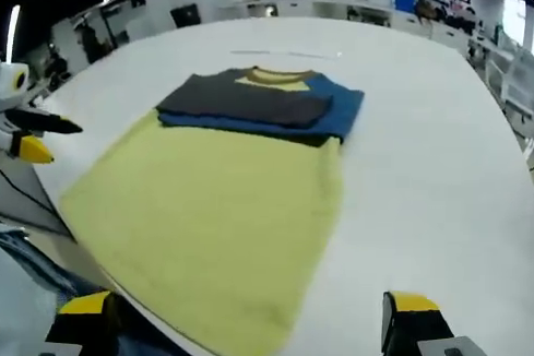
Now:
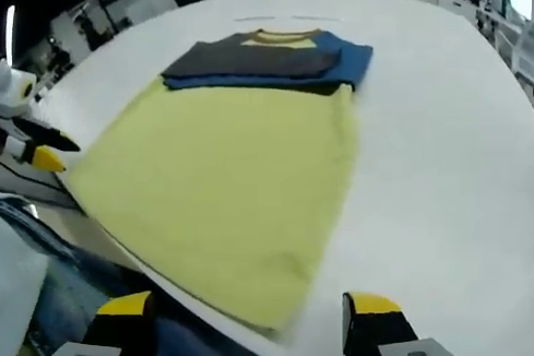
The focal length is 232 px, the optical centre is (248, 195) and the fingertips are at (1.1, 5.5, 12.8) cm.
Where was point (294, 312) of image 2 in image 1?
[273, 354]
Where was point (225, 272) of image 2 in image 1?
[211, 315]
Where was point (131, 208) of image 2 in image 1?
[122, 244]
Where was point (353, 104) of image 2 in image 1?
[340, 156]
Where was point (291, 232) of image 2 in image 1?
[273, 283]
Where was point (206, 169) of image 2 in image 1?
[196, 217]
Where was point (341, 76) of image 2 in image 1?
[330, 128]
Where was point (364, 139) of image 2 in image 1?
[347, 194]
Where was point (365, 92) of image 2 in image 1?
[353, 142]
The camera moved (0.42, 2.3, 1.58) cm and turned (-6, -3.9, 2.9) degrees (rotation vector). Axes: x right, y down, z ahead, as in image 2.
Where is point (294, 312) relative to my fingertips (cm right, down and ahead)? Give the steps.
Same point in image 1: (273, 354)
Lens distortion: too large to triangulate
Depth ≈ 12.9 cm
Right of the camera ≈ 2.8 cm
Down from the camera ≈ 7.3 cm
From the fingertips = (right, down, depth) − fingertips = (2.8, 7.3, 12.9) − (1.1, 5.5, 12.8) = (1.7, 1.8, 0.1) cm
Would closing now pinch that exact spot? maybe
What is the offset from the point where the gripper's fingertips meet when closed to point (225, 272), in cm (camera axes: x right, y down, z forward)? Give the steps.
Same point in image 1: (211, 315)
Lens distortion: too large to triangulate
Depth ≈ 15.5 cm
Right of the camera ≈ -1.6 cm
Down from the camera ≈ 5.4 cm
From the fingertips = (right, down, depth) − fingertips = (-1.6, 5.4, 15.5) − (1.1, 5.5, 12.8) = (-2.7, -0.1, 2.7) cm
Would closing now pinch that exact spot? no
